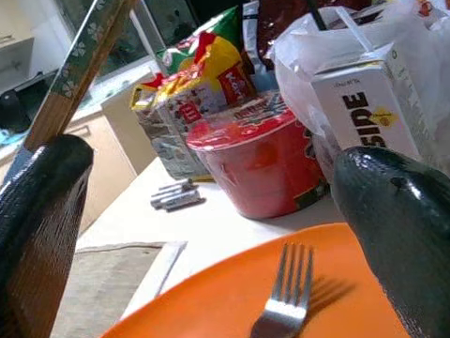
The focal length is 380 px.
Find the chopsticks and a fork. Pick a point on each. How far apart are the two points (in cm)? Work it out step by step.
Chopsticks: pixel (105, 23), depth ≈ 10.2 cm
Fork: pixel (283, 304), depth ≈ 21.1 cm
Difference across the image ≈ 14.9 cm
Depth difference = 21.1 - 10.2 = 10.9 cm
Total distance = √(difference across the image² + depth difference²) = √(14.9² + 10.9²) = 18.5 cm
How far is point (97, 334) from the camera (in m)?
0.284
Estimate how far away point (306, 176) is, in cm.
30.5
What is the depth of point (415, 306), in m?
0.073
